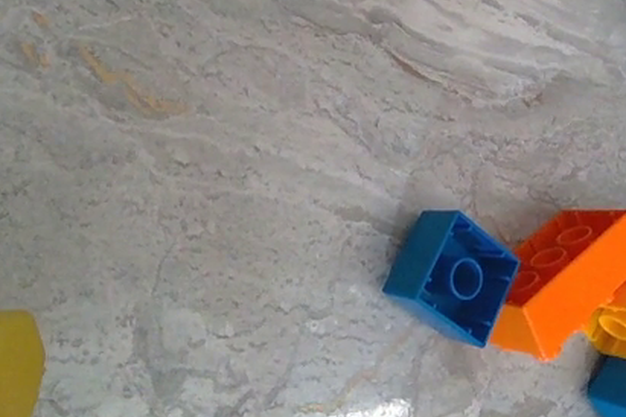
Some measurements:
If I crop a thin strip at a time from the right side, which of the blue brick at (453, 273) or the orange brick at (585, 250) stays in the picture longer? The blue brick.
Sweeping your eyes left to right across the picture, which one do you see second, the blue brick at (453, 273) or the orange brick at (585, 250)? The orange brick.
